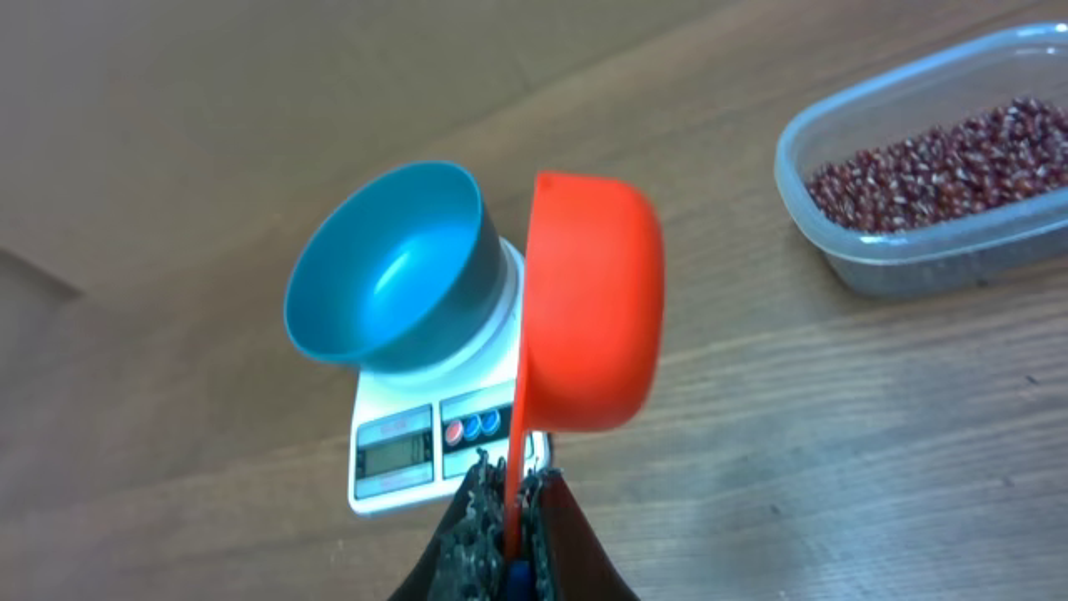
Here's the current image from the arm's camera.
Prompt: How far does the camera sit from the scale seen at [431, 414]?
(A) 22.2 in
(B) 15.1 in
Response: B

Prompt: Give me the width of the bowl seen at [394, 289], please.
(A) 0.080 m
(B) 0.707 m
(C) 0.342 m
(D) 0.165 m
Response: D

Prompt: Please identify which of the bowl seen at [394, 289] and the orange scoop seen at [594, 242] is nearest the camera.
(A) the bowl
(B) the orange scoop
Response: B

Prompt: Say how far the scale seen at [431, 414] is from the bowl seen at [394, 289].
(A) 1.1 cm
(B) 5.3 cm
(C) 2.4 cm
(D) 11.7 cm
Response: D

